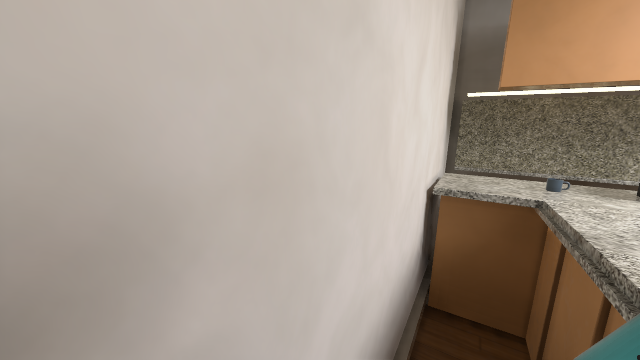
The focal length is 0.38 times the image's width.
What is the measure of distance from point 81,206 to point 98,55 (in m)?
0.103

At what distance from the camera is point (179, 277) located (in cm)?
24.3

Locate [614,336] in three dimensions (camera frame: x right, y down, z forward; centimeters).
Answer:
(20.5, 10.9, 17.9)

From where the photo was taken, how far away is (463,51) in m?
2.501

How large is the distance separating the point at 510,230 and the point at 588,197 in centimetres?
44.9

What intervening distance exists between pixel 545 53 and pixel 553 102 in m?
0.618

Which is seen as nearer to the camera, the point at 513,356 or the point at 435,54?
the point at 435,54

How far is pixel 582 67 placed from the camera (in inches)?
63.59

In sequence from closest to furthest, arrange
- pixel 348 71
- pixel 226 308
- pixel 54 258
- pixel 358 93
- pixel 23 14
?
pixel 23 14, pixel 54 258, pixel 226 308, pixel 348 71, pixel 358 93

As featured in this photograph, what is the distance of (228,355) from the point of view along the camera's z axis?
31.1 centimetres

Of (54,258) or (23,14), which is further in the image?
(54,258)

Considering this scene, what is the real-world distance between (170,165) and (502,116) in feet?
9.053

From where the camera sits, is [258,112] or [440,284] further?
[440,284]

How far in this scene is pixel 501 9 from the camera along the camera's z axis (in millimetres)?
2311

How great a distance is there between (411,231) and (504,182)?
104.1cm

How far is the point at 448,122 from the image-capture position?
7.898ft

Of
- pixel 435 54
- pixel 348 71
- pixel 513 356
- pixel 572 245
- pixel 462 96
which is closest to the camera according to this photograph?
pixel 348 71

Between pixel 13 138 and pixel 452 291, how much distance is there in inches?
82.03

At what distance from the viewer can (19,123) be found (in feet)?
0.482

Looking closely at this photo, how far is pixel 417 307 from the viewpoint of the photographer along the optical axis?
173.6cm

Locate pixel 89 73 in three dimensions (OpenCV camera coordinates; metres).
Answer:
(-0.153, -0.071, 0.170)

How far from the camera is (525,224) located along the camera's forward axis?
4.886 ft

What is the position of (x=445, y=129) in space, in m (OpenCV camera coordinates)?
(1.097, -0.441, 2.244)
